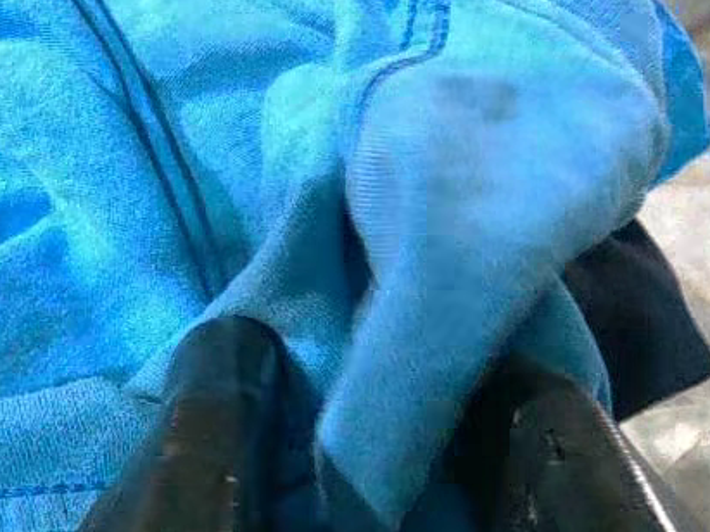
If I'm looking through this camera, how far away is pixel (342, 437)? Close to 0.073 m.
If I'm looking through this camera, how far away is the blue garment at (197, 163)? Close to 0.118 m.
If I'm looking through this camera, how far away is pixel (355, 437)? Close to 0.073 m.
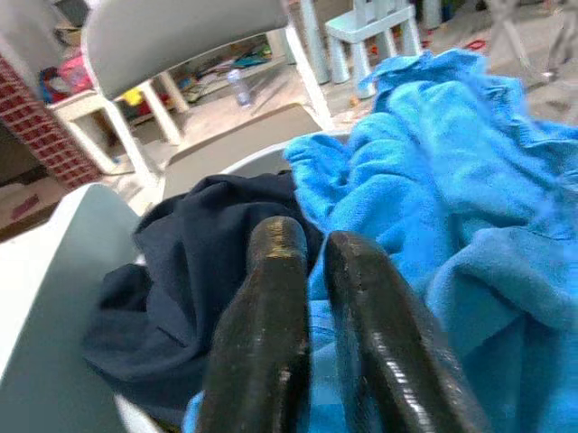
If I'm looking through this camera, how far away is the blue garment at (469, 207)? Close to 0.156 m.
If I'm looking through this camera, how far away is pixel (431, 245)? Close to 0.157 m.
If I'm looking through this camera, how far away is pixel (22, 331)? Close to 0.239 m.
